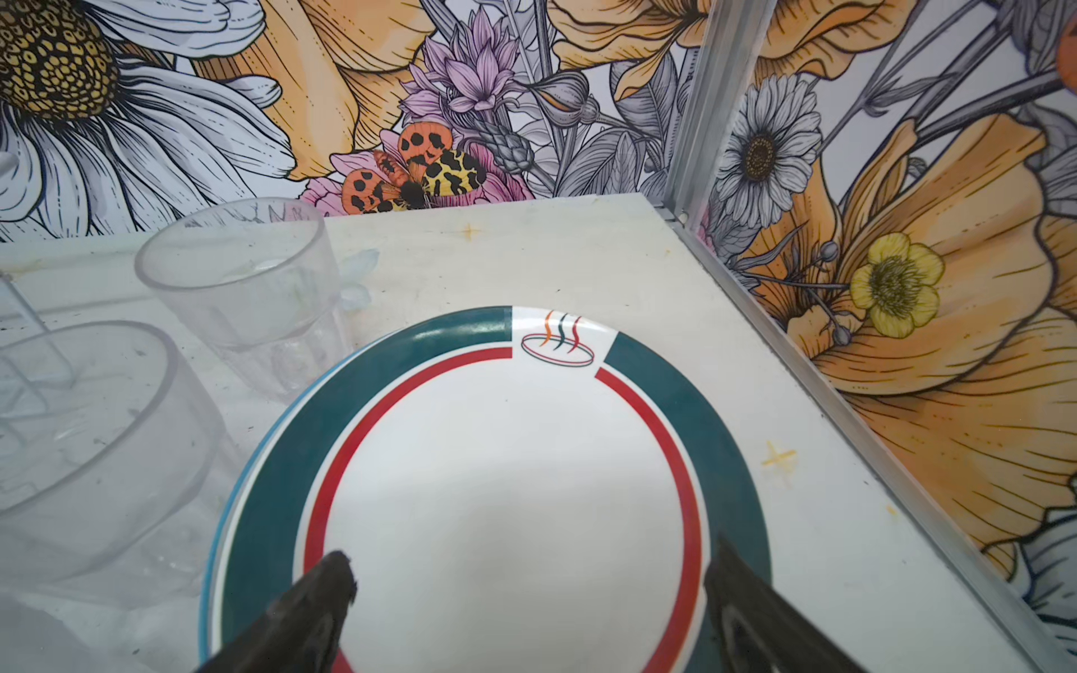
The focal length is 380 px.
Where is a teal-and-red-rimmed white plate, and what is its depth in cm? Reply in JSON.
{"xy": [518, 470], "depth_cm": 17.7}
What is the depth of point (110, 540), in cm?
12.1
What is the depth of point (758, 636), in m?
0.07
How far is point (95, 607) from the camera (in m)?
0.16
